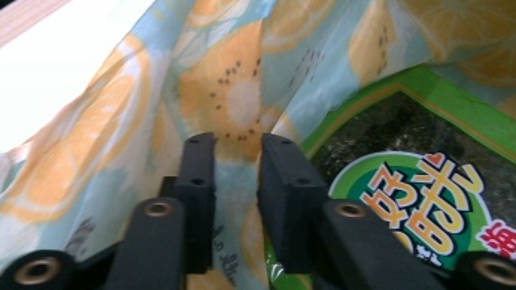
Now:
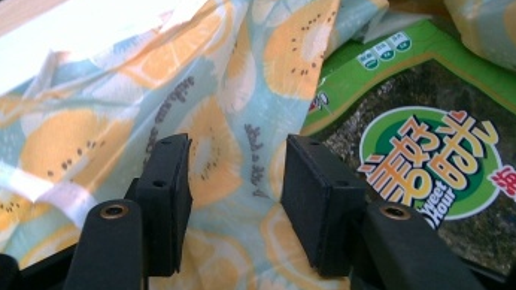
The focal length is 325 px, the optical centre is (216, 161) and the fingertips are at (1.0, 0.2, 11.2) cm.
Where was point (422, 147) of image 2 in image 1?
[398, 202]
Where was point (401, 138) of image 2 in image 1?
[373, 192]
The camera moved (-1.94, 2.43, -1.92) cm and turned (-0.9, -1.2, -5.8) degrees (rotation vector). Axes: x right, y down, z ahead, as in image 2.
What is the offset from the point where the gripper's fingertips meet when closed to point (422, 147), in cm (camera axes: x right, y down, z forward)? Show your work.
In image 1: (398, 202)
Lens distortion: small
With the camera's turn undone = (398, 202) rotated by (0.9, 1.2, 5.8) degrees = (402, 216)
Disparity in y = 216 - 147 = 69 px
Pixels from centre = 216 - 161 = 55 px
Depth = (focal length × move down - pixels from centre × move ahead) / disparity = (325 × 2.43 - 55 × (-1.92)) / 69 = (789.75 - (-105.6)) / 69 = 895.35 / 69 = 13.0 cm
Right of the camera = (x - centre x) × depth / focal length = (422 - 216) × 13.0 / 325 = 8.2 cm
Down from the camera = (y - centre y) × depth / focal length = (147 - 161) × 13.0 / 325 = -0.6 cm
Offset = (right, down, depth) - fingertips = (8.2, -0.6, 13.0) - (1.0, 0.2, 11.2) = (7.2, -0.8, 1.8) cm
If I closed now, would that point be between the fingertips? no
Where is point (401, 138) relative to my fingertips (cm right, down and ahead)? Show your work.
In image 1: (373, 192)
Lens distortion: small
With the camera's turn undone = (373, 192) rotated by (0.9, 1.2, 5.8) degrees = (377, 203)
Disparity in y = 203 - 138 = 65 px
Pixels from centre = 203 - 161 = 42 px
Depth = (focal length × move down - pixels from centre × move ahead) / disparity = (325 × 2.43 - 42 × (-1.92)) / 65 = (789.75 - (-80.64)) / 65 = 870.39 / 65 = 13.4 cm
Right of the camera = (x - centre x) × depth / focal length = (401 - 216) × 13.4 / 325 = 7.6 cm
Down from the camera = (y - centre y) × depth / focal length = (138 - 161) × 13.4 / 325 = -0.9 cm
Offset = (right, down, depth) - fingertips = (7.6, -0.9, 13.4) - (1.0, 0.2, 11.2) = (6.6, -1.1, 2.2) cm
If I closed now, would that point be between the fingertips? no
